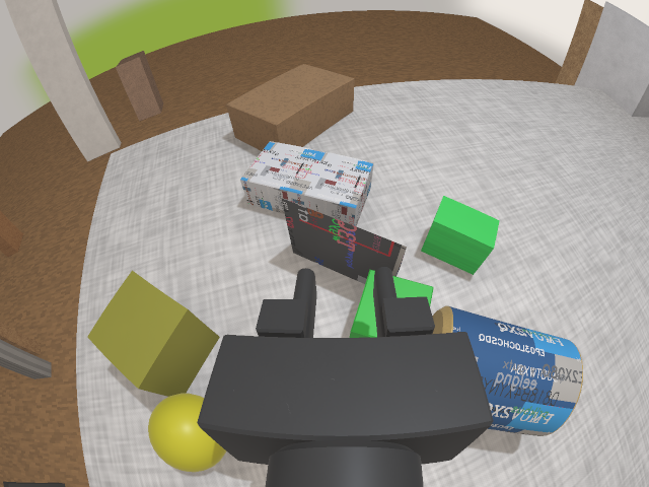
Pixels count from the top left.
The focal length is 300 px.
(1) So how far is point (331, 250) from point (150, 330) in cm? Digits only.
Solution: 14
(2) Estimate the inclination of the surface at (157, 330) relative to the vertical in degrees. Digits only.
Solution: 90
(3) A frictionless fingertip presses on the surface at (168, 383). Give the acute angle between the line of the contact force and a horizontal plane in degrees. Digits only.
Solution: 0
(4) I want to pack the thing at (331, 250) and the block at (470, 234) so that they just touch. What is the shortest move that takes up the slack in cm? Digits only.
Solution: 3
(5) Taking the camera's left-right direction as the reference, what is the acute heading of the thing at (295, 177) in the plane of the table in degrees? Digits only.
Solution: 20
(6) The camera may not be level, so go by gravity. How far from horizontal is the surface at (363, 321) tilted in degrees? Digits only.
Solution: 0
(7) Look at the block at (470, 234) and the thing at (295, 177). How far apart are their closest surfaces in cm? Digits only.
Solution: 6
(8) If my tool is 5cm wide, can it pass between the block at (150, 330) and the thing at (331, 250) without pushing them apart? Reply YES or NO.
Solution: YES.
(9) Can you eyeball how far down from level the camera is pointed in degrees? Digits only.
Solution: 57
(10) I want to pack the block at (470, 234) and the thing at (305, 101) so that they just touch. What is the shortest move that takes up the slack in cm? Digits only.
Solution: 18
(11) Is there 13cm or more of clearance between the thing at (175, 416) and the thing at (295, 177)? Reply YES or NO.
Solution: YES.
